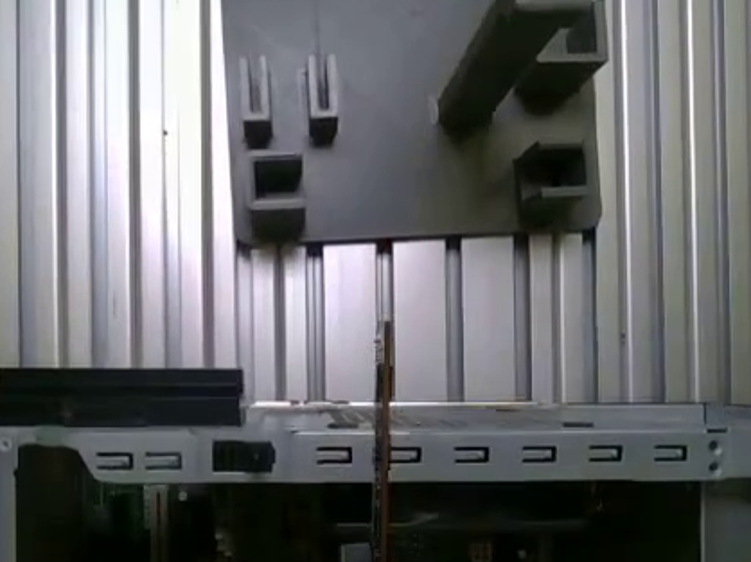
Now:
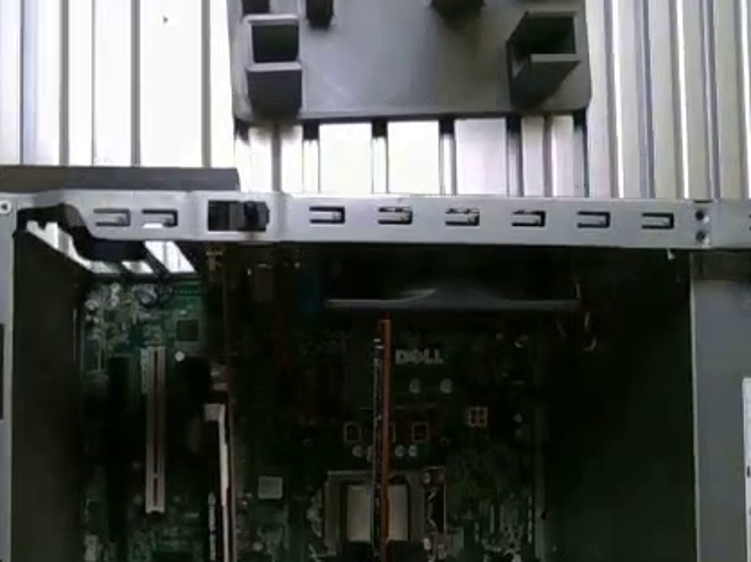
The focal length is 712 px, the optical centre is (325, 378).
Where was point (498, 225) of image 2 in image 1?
[508, 461]
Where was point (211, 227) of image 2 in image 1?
[216, 467]
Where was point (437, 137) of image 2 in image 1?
[443, 255]
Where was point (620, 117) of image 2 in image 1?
[631, 235]
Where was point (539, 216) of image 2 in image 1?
[550, 451]
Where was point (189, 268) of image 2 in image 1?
hidden
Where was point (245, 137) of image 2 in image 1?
[247, 256]
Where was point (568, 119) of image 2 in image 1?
[577, 236]
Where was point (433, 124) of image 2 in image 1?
[440, 243]
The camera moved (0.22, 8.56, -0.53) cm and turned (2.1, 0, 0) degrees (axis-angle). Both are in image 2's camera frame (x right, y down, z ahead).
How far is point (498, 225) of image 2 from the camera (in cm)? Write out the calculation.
Match in image 1: (508, 461)
Lens distortion: small
Corrected for the turn = (508, 461) rotated by (-2.1, 0, 0) degrees = (509, 488)
Shift in y = 488 - 225 = 263 px
Pixels from centre = 488 - 378 = 110 px
Depth = (focal length * move down - pixels from centre * move ahead) / shift = (712 * 8.56 - 110 * (-0.53)) / 263 = (6094.72 - (-58.3)) / 263 = 6153.02 / 263 = 23.4 cm
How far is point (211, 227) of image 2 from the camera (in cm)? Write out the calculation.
Match in image 1: (216, 467)
Lens distortion: small
Corrected for the turn = (216, 467) rotated by (-2.1, 0, 0) degrees = (215, 494)
Shift in y = 494 - 227 = 267 px
Pixels from centre = 494 - 378 = 116 px
Depth = (focal length * move down - pixels from centre * move ahead) / shift = (712 * 8.56 - 116 * (-0.53)) / 267 = (6094.72 - (-61.48)) / 267 = 6156.2 / 267 = 23.1 cm
